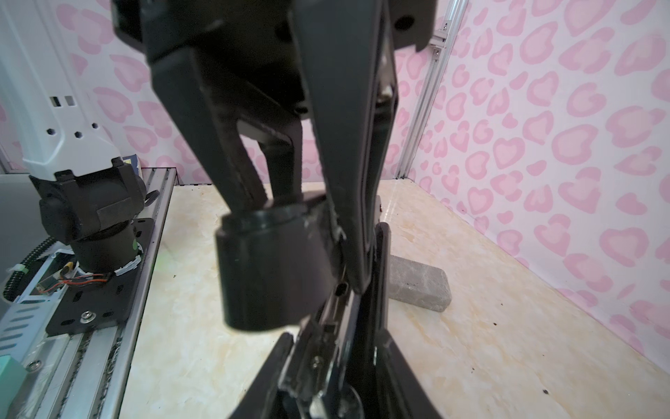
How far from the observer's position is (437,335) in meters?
0.34

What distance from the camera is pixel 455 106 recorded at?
27.53 inches

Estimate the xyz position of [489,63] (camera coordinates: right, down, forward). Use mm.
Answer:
(405, -353, 607)

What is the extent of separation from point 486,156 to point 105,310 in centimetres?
80.4

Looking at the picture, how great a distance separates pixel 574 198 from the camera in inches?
18.70

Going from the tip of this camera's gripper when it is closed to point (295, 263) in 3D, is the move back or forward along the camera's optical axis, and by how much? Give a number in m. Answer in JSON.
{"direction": "back", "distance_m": 0.040}

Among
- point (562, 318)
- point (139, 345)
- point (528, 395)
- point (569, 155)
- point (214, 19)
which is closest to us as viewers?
point (214, 19)

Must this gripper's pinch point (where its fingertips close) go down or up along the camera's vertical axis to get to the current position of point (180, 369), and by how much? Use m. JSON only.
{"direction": "down", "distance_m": 0.114}

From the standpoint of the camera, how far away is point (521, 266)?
523 mm

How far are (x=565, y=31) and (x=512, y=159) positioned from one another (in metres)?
0.24

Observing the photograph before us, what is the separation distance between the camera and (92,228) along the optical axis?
0.860 ft

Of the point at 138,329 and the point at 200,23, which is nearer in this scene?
the point at 200,23

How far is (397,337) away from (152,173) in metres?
0.63

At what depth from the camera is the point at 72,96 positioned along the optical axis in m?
0.23

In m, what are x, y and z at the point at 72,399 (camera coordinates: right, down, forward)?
(-0.250, 0.170, 0.224)

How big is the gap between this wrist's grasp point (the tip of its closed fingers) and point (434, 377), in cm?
28.2

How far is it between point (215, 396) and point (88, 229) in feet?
0.72

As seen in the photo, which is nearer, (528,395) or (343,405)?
(343,405)

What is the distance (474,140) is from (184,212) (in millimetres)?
738

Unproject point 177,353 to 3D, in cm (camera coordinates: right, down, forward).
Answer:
(-17.9, 15.5, 26.9)

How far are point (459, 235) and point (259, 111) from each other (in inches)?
23.94

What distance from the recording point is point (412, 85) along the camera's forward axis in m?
0.74

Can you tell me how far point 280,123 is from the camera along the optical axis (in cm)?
10.4

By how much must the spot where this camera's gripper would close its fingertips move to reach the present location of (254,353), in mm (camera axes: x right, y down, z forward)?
(-94, 113, 190)

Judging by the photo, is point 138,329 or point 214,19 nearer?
point 214,19

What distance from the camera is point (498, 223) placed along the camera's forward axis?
60.5 cm

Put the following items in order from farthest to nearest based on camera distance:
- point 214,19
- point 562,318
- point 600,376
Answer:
point 562,318 → point 600,376 → point 214,19
